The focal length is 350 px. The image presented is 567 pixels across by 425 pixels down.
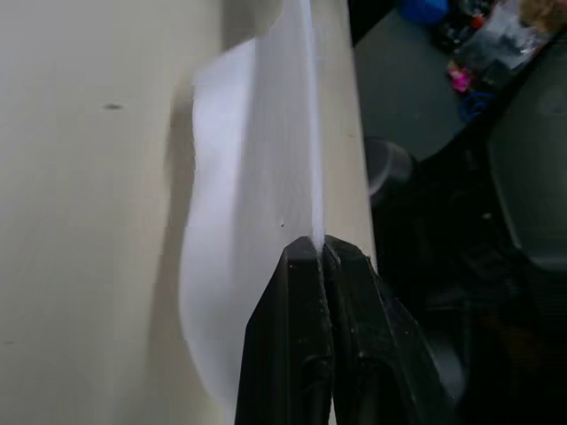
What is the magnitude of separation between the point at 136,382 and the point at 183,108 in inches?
5.58

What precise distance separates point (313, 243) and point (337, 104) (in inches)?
7.89

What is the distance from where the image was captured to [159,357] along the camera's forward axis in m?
0.14

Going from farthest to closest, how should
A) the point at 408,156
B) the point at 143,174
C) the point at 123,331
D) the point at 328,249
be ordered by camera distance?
the point at 408,156 > the point at 143,174 > the point at 123,331 > the point at 328,249

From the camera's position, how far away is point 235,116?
177 millimetres

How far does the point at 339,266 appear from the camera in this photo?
7.2 centimetres

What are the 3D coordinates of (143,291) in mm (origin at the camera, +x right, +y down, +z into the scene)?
(-61, 35, 151)

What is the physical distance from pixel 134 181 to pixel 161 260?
4.3 centimetres

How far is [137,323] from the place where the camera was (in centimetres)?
14.5

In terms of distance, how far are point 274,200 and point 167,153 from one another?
0.285ft

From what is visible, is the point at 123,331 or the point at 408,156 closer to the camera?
the point at 123,331

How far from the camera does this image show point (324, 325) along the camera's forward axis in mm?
61

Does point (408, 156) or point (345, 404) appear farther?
point (408, 156)

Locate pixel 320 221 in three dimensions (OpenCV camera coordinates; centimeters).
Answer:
(0.9, 0.3, 9.1)

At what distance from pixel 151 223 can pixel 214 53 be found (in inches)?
5.17

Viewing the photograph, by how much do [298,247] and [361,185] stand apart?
0.544 ft

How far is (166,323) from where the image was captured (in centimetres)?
14.9

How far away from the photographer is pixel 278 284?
0.228ft

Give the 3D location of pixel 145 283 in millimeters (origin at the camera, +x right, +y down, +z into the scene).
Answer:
(-61, 32, 153)

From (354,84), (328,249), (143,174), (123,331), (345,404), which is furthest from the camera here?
(354,84)

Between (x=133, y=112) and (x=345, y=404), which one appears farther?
(x=133, y=112)

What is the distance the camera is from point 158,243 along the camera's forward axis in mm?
163

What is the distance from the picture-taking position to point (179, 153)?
0.613 feet
